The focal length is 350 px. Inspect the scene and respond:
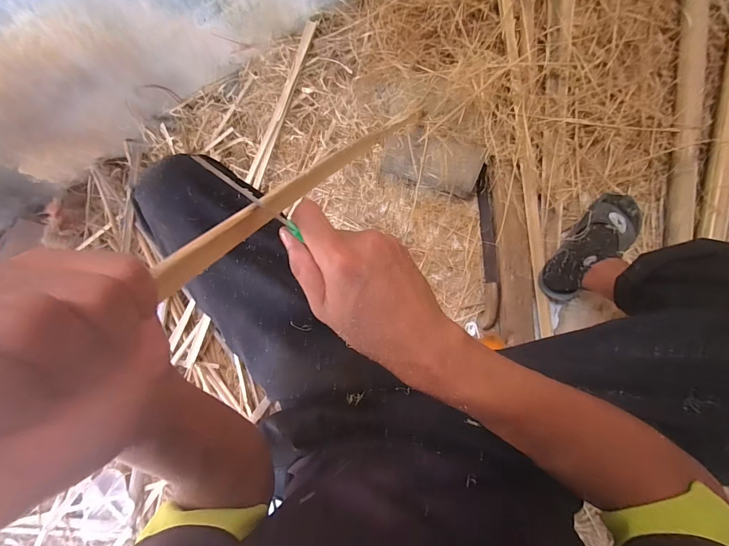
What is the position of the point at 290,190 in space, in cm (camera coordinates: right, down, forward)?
(-5.3, -6.0, 25.4)

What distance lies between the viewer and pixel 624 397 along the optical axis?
33.6cm

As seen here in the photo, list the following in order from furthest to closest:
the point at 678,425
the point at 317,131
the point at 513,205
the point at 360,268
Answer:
1. the point at 317,131
2. the point at 513,205
3. the point at 678,425
4. the point at 360,268

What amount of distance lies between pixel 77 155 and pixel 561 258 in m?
1.135

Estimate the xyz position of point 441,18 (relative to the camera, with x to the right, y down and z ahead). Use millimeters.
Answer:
(163, -542, 750)

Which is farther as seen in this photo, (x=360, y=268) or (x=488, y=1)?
(x=488, y=1)

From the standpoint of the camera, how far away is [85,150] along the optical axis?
2.862ft

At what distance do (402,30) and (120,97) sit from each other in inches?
24.97

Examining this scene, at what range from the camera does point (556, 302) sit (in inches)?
28.91

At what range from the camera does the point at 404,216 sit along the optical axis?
0.773 m

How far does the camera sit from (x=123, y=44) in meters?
0.681

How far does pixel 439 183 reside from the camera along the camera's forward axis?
0.721m

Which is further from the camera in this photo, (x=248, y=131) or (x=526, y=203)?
(x=248, y=131)

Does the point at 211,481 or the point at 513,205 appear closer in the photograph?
the point at 211,481

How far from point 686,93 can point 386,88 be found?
0.586 meters

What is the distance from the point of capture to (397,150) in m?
0.742

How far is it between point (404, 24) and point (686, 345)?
776mm

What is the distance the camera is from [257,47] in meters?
0.821

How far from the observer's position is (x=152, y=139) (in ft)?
2.840

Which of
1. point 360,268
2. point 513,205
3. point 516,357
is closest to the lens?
point 360,268

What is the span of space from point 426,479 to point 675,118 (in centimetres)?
83.3

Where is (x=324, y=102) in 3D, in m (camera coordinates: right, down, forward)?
(-0.093, -0.398, 0.822)

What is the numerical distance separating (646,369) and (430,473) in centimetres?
22.9
